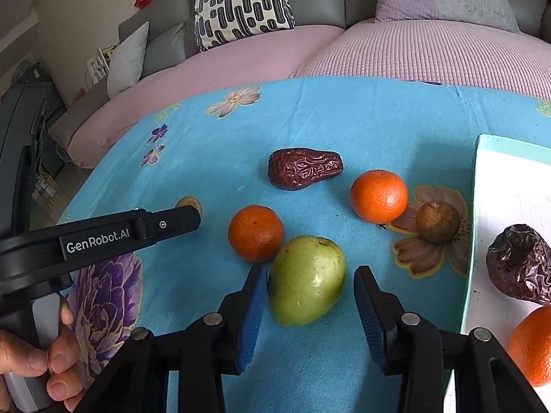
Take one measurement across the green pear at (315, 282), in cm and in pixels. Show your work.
True size ~ 3.5 cm
Edges: (269, 276), (342, 287)
Apparent size = sqrt((342 - 269)**2 + (287 - 276)**2) = 74 px
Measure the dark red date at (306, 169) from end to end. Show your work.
True size ~ 5.5 cm
Edges: (268, 169), (343, 169)
Apparent size = 343 - 268 = 75 px
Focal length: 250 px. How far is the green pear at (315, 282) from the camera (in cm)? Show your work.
Distance = focal length * true size / apparent size = 250 * 3.5 / 74 = 11.8 cm
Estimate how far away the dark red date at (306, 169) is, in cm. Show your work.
Distance = focal length * true size / apparent size = 250 * 5.5 / 75 = 18.3 cm
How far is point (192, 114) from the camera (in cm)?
33.5
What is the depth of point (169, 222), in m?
0.145
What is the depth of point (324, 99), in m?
0.262
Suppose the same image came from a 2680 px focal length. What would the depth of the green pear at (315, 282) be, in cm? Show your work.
Distance = focal length * true size / apparent size = 2680 * 3.5 / 74 = 126.8 cm
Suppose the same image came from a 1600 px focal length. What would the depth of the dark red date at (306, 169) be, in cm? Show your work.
Distance = focal length * true size / apparent size = 1600 * 5.5 / 75 = 117.3 cm
